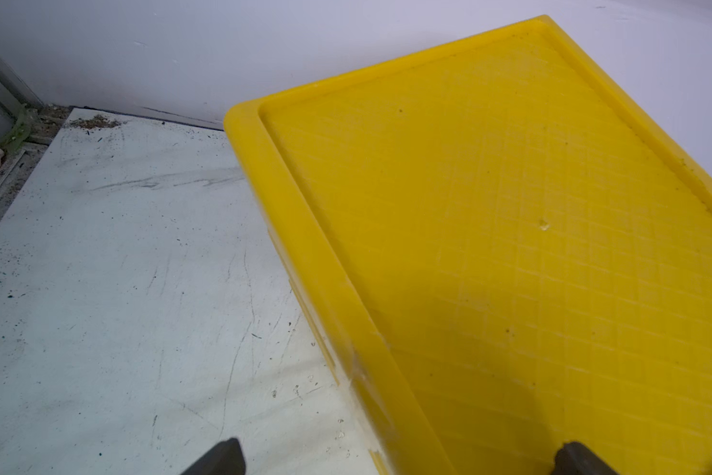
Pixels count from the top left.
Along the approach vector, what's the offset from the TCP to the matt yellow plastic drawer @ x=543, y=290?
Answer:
~4.2 cm.
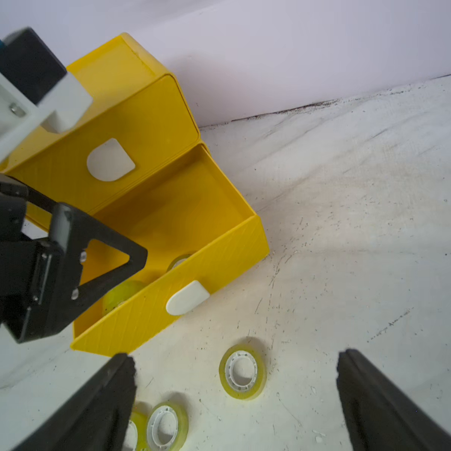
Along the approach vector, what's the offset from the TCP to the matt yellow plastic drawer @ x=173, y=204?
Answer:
~25.0 cm.
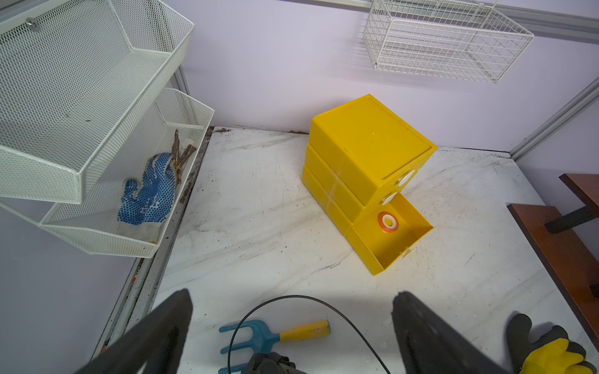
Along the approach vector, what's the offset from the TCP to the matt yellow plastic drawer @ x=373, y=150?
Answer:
~34.4 cm.
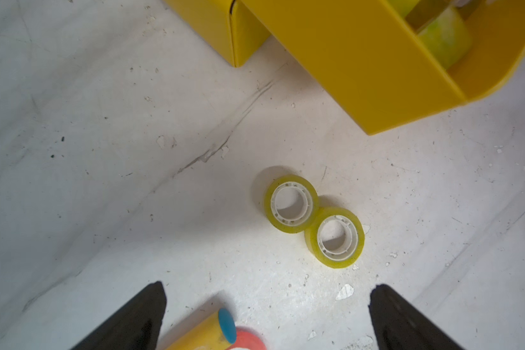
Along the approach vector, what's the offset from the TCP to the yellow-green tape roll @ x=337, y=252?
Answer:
~7.6 cm.
